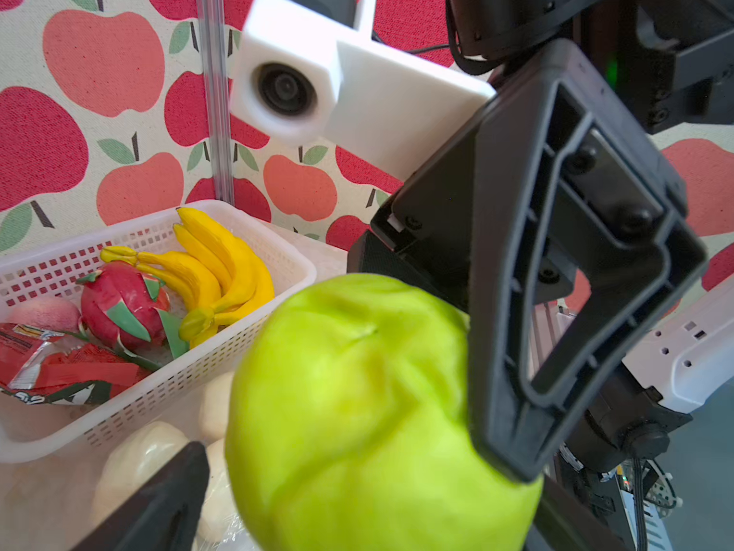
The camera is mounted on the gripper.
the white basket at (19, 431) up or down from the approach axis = down
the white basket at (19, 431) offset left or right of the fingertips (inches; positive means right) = -10.5
